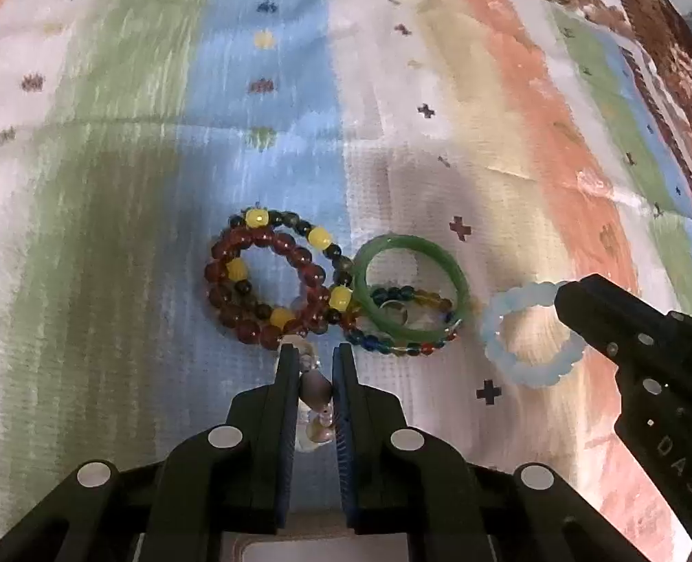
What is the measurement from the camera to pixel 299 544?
18.7 cm

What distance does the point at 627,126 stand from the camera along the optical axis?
479 mm

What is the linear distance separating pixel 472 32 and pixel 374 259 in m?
0.333

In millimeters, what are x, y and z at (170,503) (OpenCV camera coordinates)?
(-28, 37, 57)

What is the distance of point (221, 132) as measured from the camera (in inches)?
10.32

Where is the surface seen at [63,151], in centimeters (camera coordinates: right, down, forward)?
(-18.2, -8.2, 21.9)

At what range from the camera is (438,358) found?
25.4 centimetres

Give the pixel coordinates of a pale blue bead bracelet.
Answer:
(524, 336)

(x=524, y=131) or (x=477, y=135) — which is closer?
(x=477, y=135)

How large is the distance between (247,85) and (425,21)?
0.764ft

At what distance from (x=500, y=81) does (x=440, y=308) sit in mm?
277

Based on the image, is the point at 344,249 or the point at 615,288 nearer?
the point at 615,288

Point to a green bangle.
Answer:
[407, 295]

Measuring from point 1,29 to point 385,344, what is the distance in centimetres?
41.6

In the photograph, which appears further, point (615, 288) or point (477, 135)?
point (477, 135)

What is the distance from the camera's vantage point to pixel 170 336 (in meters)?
0.210

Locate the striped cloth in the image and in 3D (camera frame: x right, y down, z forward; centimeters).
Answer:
(33, 188), at (-19.3, -5.5, 20.4)

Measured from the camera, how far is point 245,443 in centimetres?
7.5

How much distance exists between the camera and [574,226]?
1.112 feet

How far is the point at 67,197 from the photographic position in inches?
8.34
